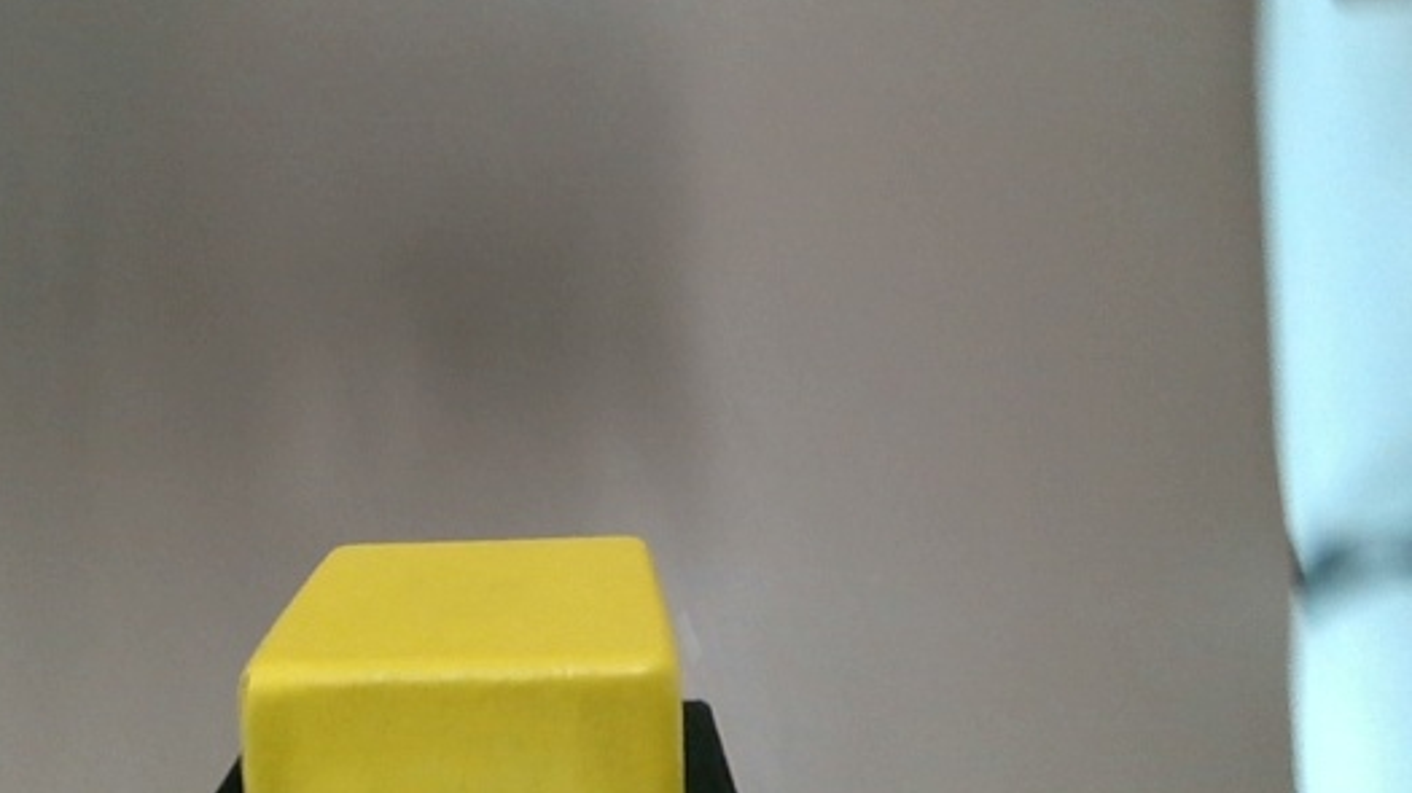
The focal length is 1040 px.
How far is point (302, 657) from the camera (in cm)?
12.0
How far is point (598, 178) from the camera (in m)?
0.37
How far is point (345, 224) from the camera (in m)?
0.37
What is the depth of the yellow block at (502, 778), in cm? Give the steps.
True span: about 4.9 cm
Opposite edges: (245, 786), (678, 773)
Span in pixels = sqrt((678 - 245)^2 + (786 - 773)^2) = 433 px
Depth = focal length * true span / span in pixels = 1040 * 4.9 / 433 = 11.8 cm
